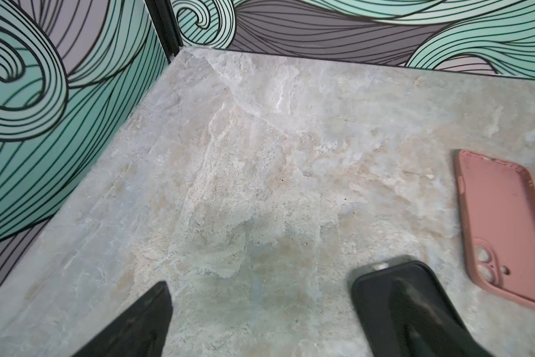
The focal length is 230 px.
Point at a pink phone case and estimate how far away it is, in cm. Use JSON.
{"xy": [513, 263], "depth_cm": 20.4}
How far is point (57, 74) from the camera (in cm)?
26.8
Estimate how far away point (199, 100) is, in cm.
33.8
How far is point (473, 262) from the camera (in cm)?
19.6
